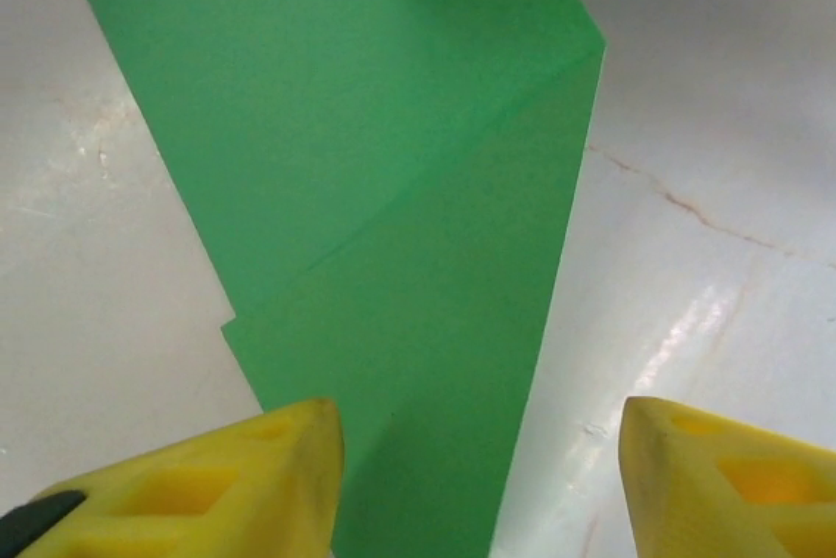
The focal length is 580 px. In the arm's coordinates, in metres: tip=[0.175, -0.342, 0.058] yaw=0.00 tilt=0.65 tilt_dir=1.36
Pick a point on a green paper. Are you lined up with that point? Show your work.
Green paper: at (398, 199)
Going straight down, the gripper lands at: (456, 399)
Offset right in the picture ≈ -0.013 m
Offset up in the picture ≈ 0.044 m
Picture right, in the arm's axes = (cos(yaw), sin(yaw)) = (cos(0.00), sin(0.00)) = (1.000, 0.000)
Picture up, in the arm's axes = (-sin(yaw), cos(yaw)) = (0.000, 1.000)
Move = offset right × picture right + offset up × picture up = -0.013 × (1.000, 0.000) + 0.044 × (0.000, 1.000) = (-0.013, 0.044) m
Target = tip + move = (0.175, -0.342) + (-0.013, 0.044) = (0.162, -0.298) m
Length of the move = √((-0.013)² + 0.044²) = 0.046 m
Lined up (within 0.02 m)? 0.046 ≥ 0.02, so no
